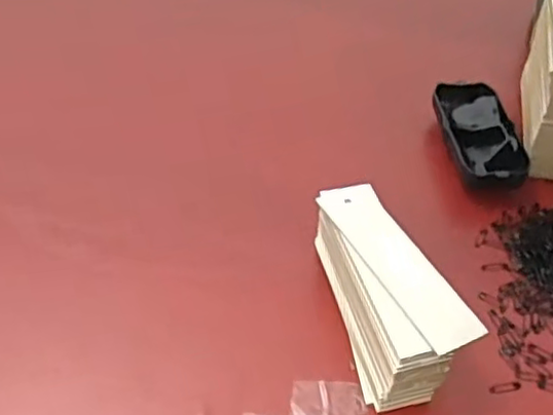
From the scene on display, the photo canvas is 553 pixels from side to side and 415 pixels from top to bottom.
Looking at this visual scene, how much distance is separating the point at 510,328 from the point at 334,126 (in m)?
0.26

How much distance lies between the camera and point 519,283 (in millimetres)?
431

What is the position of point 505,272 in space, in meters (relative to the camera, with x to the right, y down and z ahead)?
(0.149, 0.042, 0.437)

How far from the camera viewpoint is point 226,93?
0.71 m

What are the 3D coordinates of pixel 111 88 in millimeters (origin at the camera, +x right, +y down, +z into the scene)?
(-149, -107, 699)

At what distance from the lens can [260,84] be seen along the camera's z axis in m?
0.71

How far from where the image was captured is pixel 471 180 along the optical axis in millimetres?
503

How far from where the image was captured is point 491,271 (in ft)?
1.44

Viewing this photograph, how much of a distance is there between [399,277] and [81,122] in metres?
0.40

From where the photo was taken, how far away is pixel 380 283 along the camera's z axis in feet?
1.19

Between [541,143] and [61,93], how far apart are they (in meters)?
0.43

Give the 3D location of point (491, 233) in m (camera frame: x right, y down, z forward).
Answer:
(0.148, 0.017, 0.465)

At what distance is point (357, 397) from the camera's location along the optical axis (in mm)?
371

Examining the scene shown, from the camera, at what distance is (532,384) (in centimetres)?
37.6

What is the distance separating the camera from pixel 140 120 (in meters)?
0.68

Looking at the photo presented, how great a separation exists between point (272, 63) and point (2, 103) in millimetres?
248
